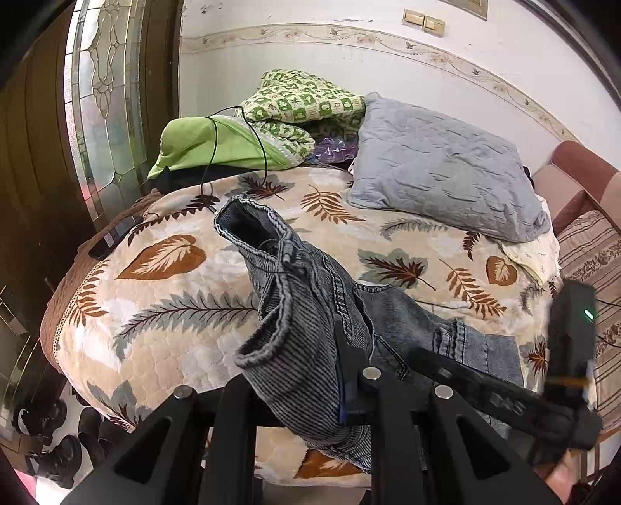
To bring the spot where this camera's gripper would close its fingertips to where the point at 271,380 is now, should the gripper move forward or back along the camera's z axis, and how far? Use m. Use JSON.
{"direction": "back", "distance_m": 0.060}

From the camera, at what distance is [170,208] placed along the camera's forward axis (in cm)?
44.9

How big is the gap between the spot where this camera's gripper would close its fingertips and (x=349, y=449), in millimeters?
70

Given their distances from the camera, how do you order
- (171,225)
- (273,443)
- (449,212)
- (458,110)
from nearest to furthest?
1. (273,443)
2. (171,225)
3. (449,212)
4. (458,110)

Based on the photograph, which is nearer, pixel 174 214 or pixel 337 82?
pixel 174 214

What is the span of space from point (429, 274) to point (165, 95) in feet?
3.959

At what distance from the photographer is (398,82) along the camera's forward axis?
0.683 metres

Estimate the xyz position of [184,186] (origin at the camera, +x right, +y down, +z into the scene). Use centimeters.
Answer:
(-29.2, -19.0, 48.1)

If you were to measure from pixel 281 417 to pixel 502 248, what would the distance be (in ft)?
2.480

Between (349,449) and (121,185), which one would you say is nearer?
(349,449)

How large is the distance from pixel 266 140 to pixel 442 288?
20.65 inches

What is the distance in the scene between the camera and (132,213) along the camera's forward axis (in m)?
0.437

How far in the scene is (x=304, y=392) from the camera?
0.073 m

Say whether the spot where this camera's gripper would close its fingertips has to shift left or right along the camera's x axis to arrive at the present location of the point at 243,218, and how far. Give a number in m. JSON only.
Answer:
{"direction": "left", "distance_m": 0.036}

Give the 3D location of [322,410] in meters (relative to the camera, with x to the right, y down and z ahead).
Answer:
(0.005, 0.052, 0.075)

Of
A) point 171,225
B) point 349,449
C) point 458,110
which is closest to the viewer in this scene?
point 349,449

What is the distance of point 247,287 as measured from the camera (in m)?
0.335

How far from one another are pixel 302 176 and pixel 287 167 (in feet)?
0.171

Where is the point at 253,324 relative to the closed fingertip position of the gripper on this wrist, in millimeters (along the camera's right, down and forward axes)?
(-71, 38, 164)

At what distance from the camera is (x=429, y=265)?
43.9cm

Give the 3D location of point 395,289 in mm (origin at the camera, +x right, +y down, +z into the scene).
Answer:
(127, 32, 338)

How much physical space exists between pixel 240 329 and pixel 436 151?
24.95 inches

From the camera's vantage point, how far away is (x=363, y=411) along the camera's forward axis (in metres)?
0.068

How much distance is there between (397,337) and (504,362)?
0.650 ft

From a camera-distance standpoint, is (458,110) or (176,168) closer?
(176,168)

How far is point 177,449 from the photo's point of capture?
0.044 meters

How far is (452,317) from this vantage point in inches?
13.64
